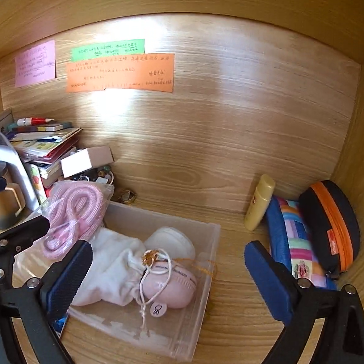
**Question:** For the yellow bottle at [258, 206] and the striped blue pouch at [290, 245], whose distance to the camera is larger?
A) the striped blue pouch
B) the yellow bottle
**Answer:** B)

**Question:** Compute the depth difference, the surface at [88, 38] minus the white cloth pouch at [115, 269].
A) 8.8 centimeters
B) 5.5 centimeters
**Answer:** B)

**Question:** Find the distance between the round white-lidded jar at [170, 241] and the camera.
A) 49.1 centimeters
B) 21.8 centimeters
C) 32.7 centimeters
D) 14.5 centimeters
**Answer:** B)

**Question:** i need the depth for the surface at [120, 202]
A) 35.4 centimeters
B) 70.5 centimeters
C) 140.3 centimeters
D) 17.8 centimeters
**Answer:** A)

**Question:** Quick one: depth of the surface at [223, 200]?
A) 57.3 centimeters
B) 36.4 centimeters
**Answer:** B)

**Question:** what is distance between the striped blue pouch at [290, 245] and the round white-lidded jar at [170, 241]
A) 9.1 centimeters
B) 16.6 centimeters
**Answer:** B)

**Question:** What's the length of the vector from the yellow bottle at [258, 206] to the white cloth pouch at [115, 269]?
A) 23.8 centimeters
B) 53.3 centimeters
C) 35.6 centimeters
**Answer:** A)

